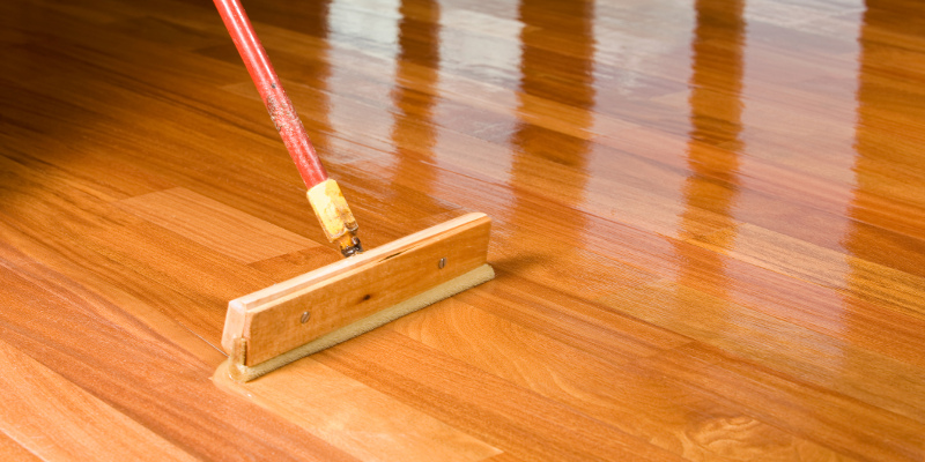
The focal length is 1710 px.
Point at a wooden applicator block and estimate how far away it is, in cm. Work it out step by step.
Pixel: (354, 295)
Edges: (224, 348), (488, 237)
Apparent span = √((488 − 224)² + (348 − 237)²) = 286 px
Real span ≈ 31.5 cm
Distance = focal length × real span ÷ apparent span = 1710 × 31.5 ÷ 286 = 188.3 cm
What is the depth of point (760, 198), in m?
2.382
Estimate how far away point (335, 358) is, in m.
1.862
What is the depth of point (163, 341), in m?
1.887
